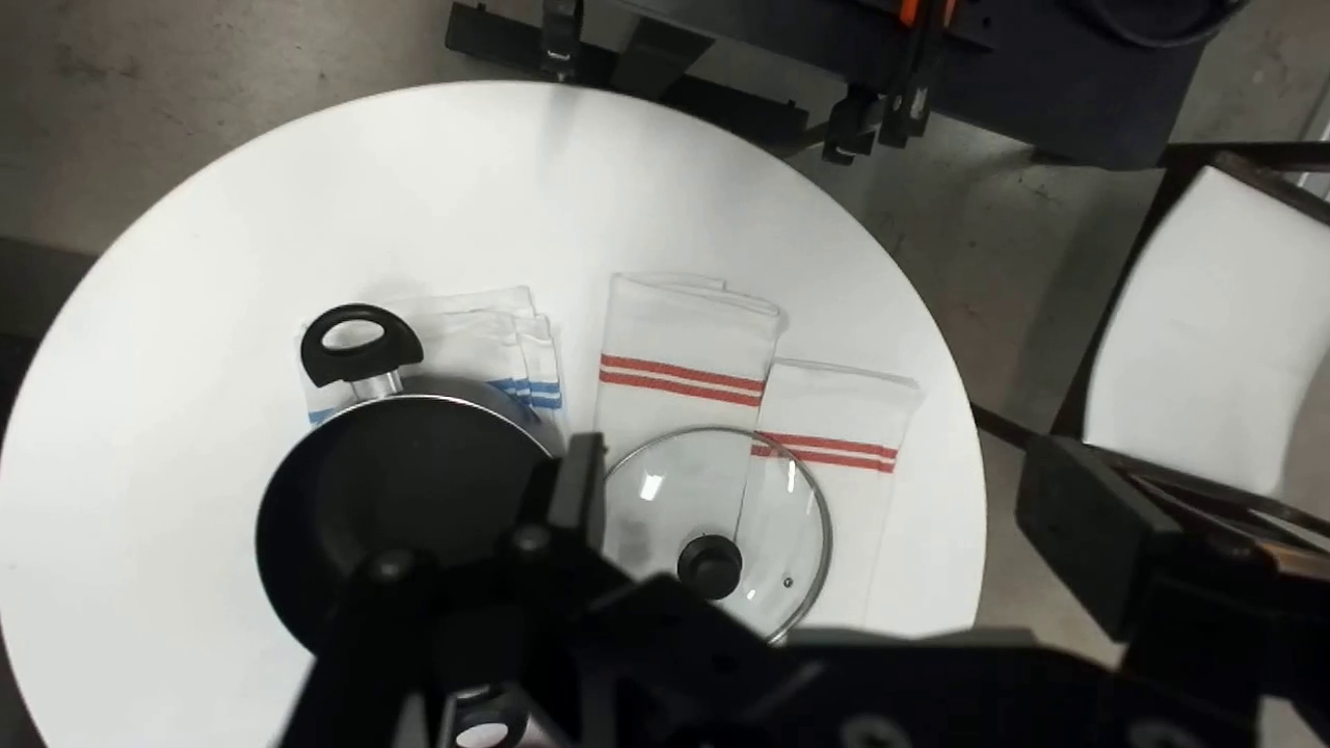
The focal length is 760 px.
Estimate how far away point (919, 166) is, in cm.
150.5
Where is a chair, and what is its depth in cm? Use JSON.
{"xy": [1205, 332], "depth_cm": 112.9}
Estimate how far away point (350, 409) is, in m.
0.564
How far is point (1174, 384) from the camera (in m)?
1.141
